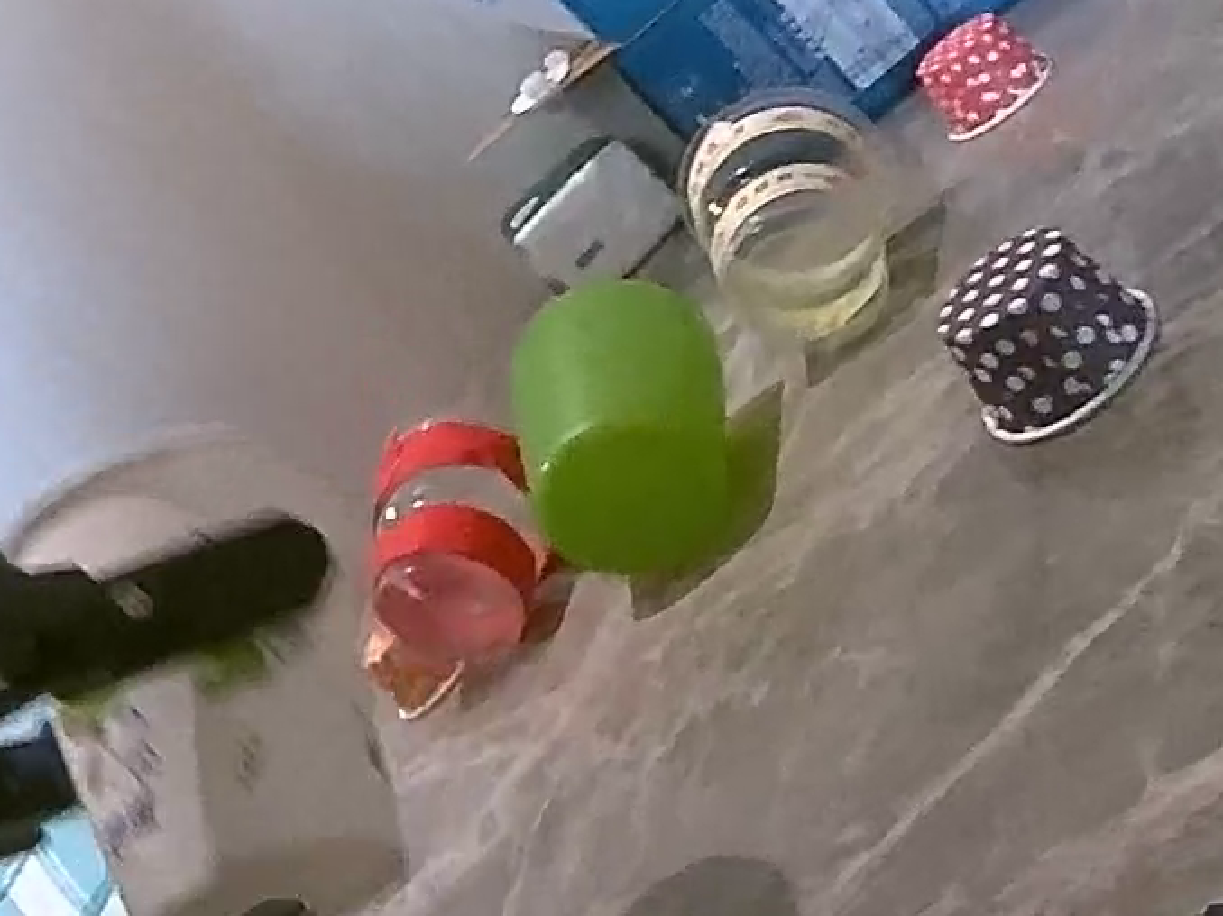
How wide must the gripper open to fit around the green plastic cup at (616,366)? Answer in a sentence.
From the image, the width of the green plastic cup at (616,366) is estimated at 6.1 cm.
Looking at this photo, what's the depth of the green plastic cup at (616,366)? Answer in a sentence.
The green plastic cup at (616,366) sits 38.2 cm from the camera.
